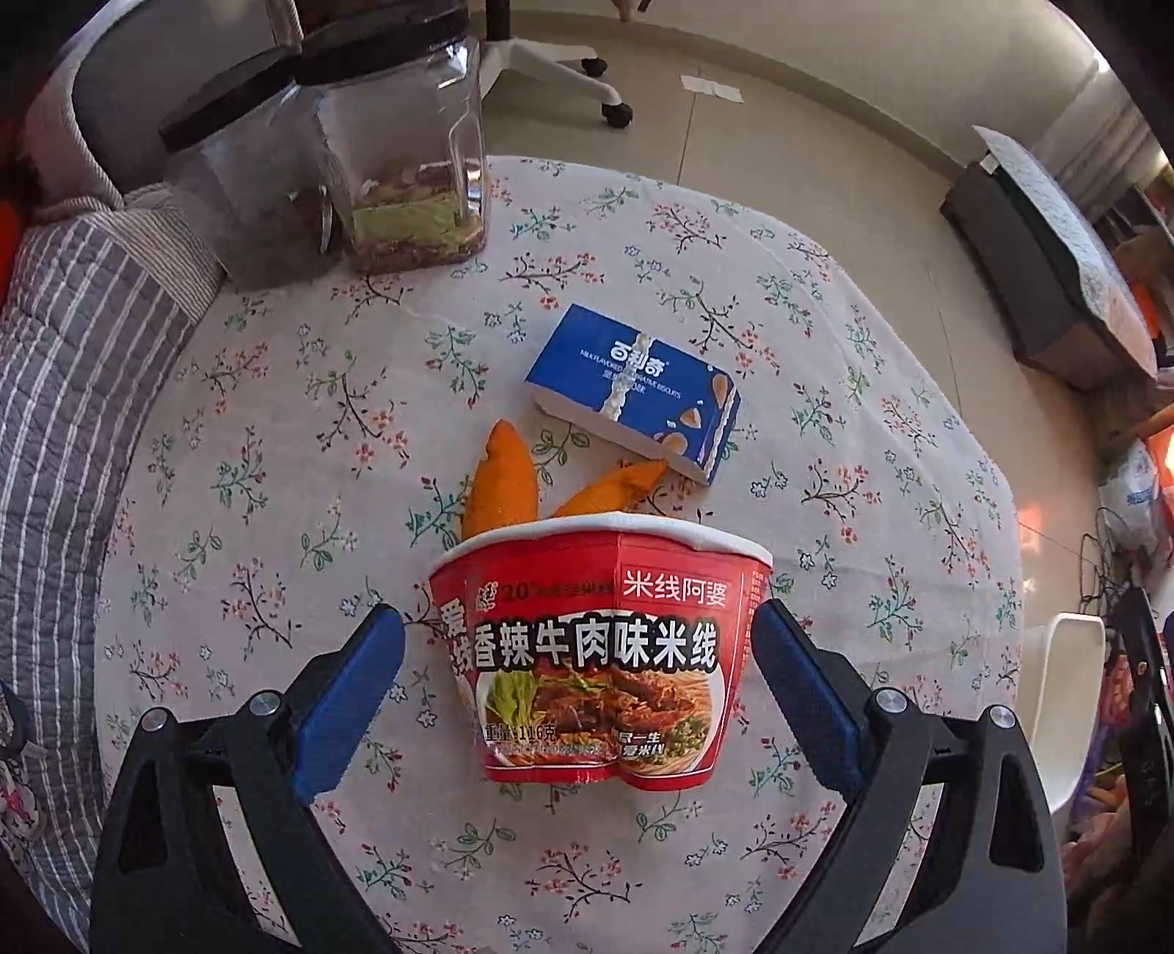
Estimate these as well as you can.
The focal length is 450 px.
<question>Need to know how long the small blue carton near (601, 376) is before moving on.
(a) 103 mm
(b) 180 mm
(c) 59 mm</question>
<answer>(a) 103 mm</answer>
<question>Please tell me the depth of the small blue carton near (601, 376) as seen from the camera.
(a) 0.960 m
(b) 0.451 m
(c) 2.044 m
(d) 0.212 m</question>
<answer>(d) 0.212 m</answer>
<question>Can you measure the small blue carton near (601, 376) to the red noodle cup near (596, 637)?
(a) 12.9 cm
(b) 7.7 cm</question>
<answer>(a) 12.9 cm</answer>
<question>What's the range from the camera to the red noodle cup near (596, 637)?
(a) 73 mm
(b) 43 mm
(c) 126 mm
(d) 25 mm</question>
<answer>(c) 126 mm</answer>
